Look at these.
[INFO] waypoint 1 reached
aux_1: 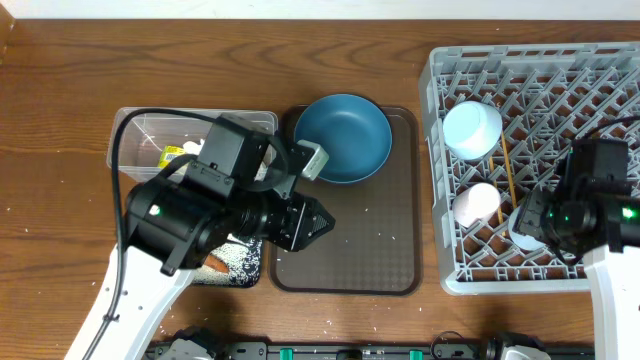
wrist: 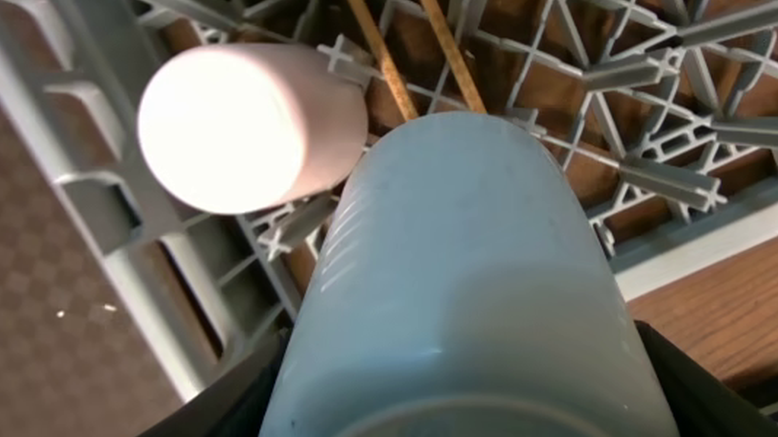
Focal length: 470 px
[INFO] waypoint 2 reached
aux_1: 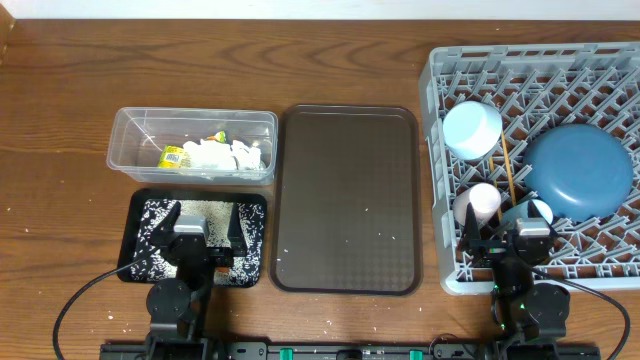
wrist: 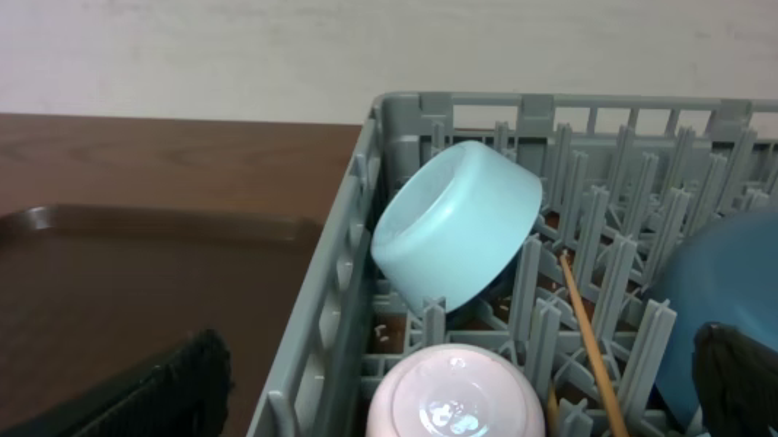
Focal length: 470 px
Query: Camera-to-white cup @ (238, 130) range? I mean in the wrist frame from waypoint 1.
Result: ~0.155 meters.
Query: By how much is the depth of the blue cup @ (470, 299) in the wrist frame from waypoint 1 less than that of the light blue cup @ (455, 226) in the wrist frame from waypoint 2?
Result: 0.186 meters.
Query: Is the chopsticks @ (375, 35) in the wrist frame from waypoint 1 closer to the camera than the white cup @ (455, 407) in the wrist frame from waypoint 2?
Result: Nope.
